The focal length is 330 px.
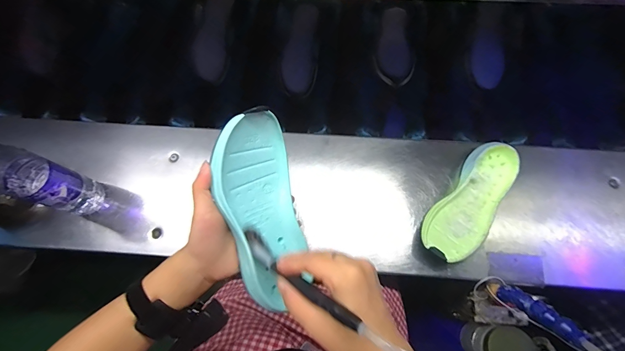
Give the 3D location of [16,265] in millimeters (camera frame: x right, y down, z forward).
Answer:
(-976, 296, 1076)

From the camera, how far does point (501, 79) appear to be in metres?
0.685

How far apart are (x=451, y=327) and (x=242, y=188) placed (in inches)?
30.09

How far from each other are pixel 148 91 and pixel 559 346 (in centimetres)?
134.9

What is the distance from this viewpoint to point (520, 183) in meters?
0.569

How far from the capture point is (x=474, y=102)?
0.669 meters

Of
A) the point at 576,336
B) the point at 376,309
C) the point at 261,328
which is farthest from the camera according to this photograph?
the point at 261,328

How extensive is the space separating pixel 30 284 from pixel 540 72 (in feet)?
6.569

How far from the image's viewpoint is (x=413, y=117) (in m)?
0.680

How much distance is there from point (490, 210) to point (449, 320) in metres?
0.461

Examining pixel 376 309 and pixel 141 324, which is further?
pixel 141 324

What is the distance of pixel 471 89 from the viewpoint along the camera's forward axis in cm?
67.4

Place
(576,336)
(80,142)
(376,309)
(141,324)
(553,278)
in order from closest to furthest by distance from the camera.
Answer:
(376,309)
(141,324)
(576,336)
(553,278)
(80,142)

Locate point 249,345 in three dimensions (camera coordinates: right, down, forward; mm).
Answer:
(-85, 231, 445)

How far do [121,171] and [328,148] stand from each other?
39.3cm

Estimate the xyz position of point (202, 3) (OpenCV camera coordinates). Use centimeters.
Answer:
(-24.2, -37.8, 71.7)

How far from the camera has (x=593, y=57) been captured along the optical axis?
2.266 feet

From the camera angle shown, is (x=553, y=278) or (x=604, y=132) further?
(x=604, y=132)

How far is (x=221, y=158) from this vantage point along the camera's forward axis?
1.071 feet

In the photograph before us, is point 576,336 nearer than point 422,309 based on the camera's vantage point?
Yes

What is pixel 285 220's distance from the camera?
0.376 metres

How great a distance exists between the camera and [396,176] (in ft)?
1.898

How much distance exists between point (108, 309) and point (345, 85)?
54.0 centimetres
